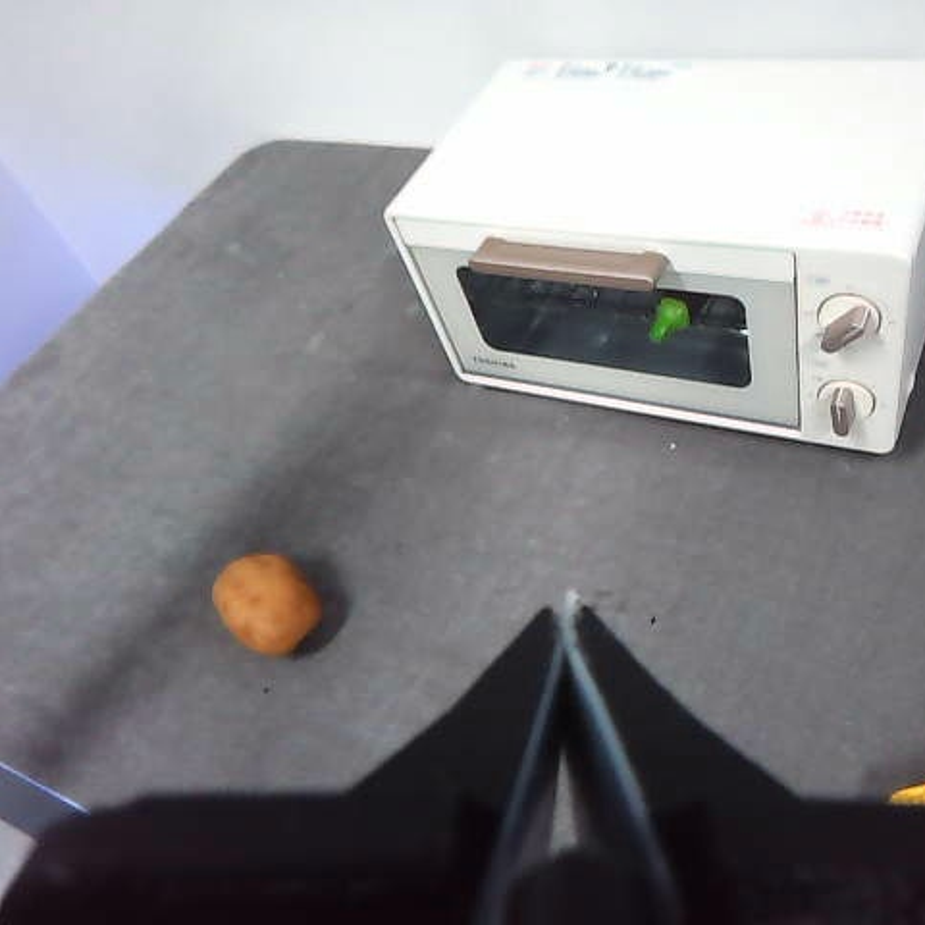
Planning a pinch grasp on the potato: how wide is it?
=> About 8.4 centimetres.
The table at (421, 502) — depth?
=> 70.4 centimetres from the camera.
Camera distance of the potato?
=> 60.8 centimetres.
